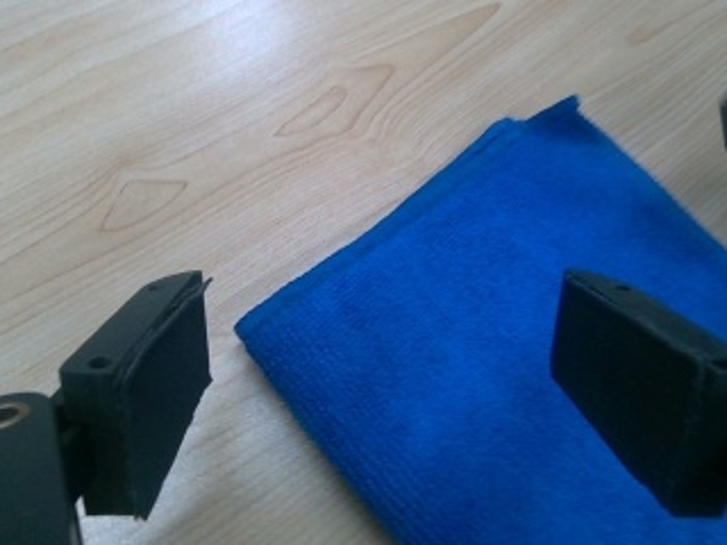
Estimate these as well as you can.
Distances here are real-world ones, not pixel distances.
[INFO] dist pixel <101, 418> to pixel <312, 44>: 180 millimeters.
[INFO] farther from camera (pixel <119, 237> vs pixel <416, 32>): Pixel <416, 32>.
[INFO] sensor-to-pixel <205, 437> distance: 131 millimeters.
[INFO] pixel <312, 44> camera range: 202 millimeters.
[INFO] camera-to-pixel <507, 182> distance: 181 millimeters.
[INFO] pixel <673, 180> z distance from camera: 204 millimeters.
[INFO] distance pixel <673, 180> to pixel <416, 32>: 121 millimeters.
